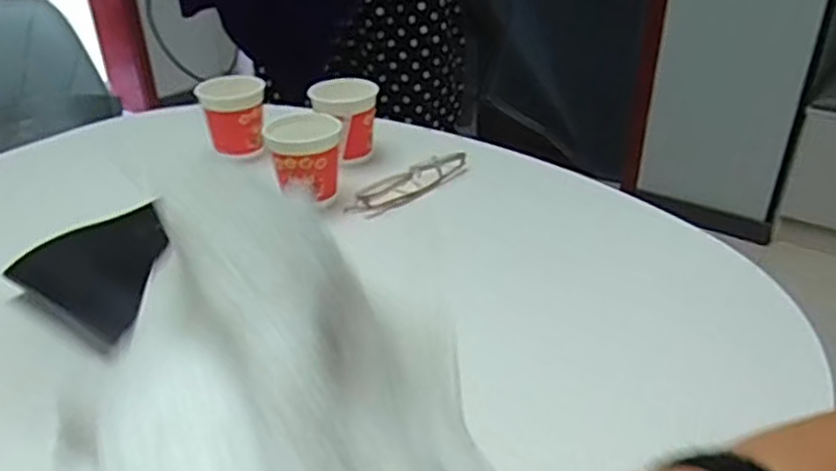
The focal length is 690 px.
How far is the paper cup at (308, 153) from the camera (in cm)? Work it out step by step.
Opposite edges: (319, 112), (319, 205)
Real size ≈ 8.5 cm
Size in pixels = 205 - 112 = 93 px
Depth = focal length * real size / size in pixels = 690 * 8.5 / 93 = 63.1 cm
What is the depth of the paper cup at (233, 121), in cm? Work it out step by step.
Opposite edges: (230, 75), (230, 156)
Real size ≈ 8.6 cm
Size in pixels = 156 - 75 = 81 px
Depth = focal length * real size / size in pixels = 690 * 8.6 / 81 = 73.3 cm
